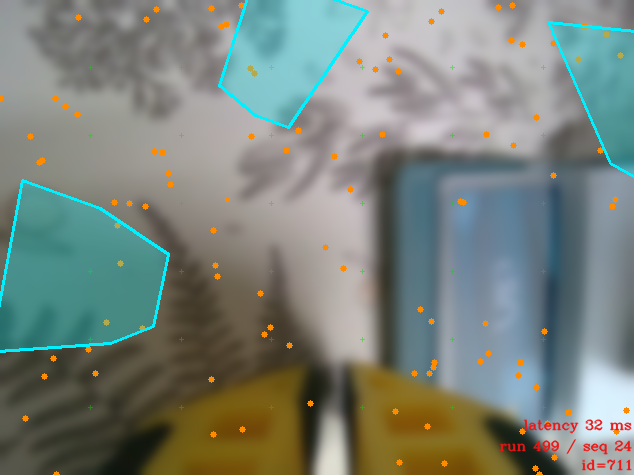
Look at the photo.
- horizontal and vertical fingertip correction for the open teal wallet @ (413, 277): Right by 2.2 centimeters, up by 2.0 centimeters.
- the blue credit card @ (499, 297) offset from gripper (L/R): Right by 5.1 centimeters.
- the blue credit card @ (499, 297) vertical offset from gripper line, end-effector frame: Up by 0.6 centimeters.
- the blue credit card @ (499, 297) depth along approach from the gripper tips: 2.6 centimeters.
